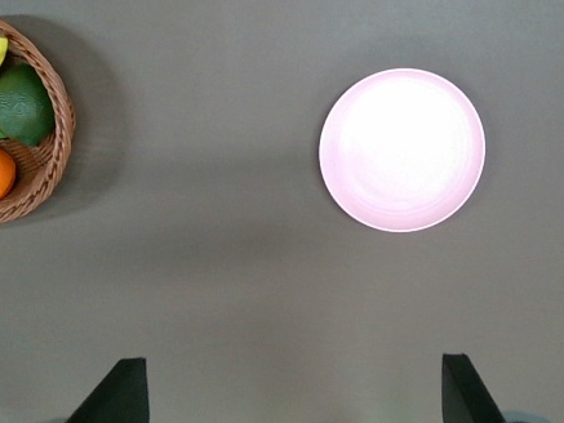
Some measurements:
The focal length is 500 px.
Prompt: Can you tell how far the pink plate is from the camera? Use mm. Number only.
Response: 601

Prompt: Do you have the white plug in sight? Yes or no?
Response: no

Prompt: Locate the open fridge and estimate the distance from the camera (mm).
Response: not visible

